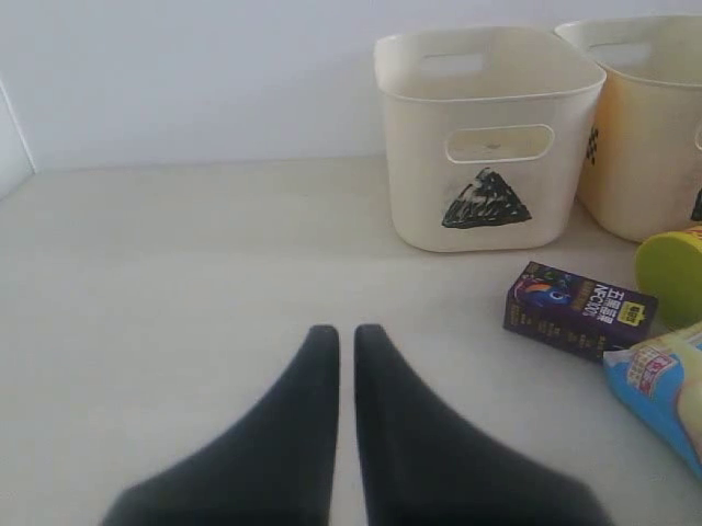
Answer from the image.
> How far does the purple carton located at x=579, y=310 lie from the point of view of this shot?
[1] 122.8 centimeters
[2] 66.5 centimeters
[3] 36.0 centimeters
3
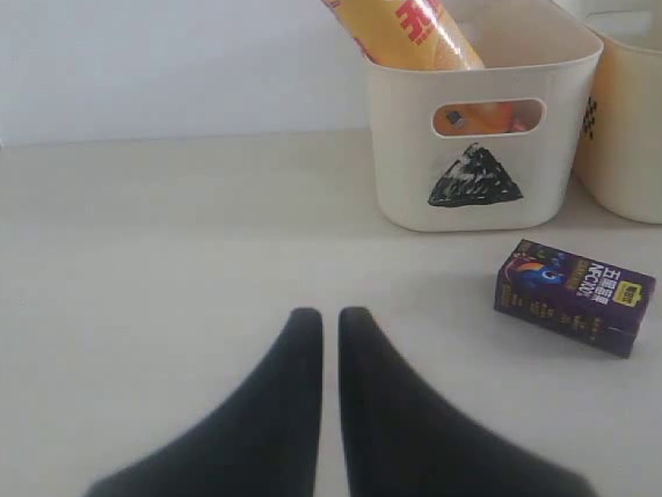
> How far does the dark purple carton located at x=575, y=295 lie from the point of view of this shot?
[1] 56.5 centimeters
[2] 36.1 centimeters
2
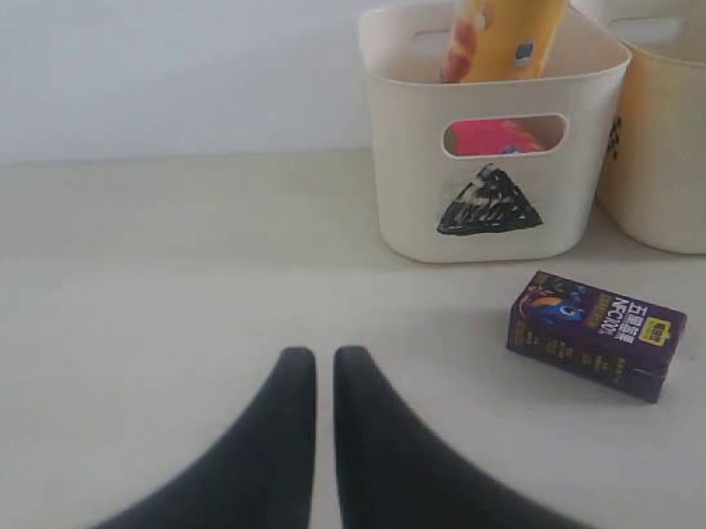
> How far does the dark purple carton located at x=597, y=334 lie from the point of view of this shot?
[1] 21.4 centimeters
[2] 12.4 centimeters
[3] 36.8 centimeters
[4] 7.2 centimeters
3
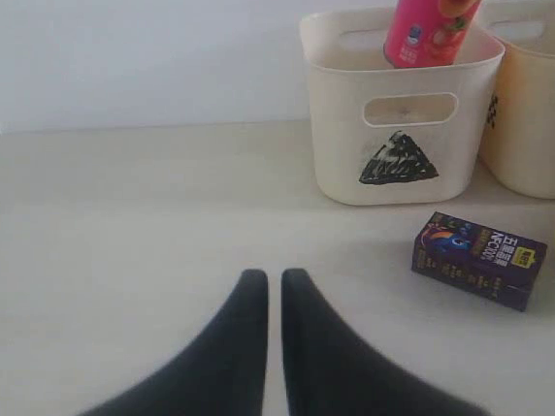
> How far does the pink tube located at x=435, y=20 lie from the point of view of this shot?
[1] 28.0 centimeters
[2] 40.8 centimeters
2
